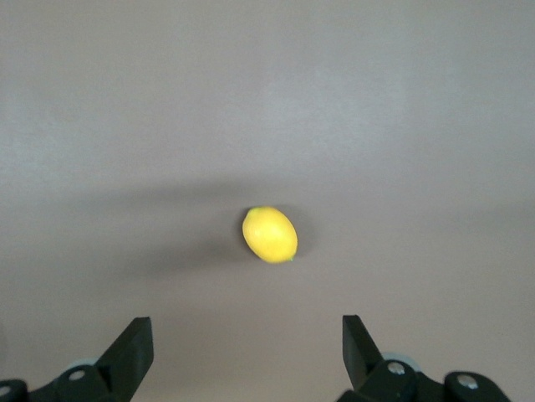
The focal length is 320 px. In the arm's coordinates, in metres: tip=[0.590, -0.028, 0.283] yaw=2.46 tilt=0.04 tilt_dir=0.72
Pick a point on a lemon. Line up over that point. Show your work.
Lemon: pixel (270, 235)
Going straight down, the gripper lands at: (260, 219)
Offset right in the picture ~ 0.012 m
Offset up in the picture ~ -0.020 m
Picture right, in the arm's axes = (cos(yaw), sin(yaw)) = (cos(2.46), sin(2.46)) = (-0.777, 0.630)
Picture up, in the arm's axes = (-sin(yaw), cos(yaw)) = (-0.630, -0.777)
Move = offset right * picture right + offset up * picture up = 0.012 * (-0.777, 0.630) + (-0.020) * (-0.630, -0.777) = (0.003, 0.023) m
Target = tip + move = (0.590, -0.028) + (0.003, 0.023) = (0.593, -0.005) m
Distance to move = sqrt(0.003**2 + 0.023**2) = 0.023 m
Lined up before the move (within 0.02 m)? 0.023 >= 0.02, so no
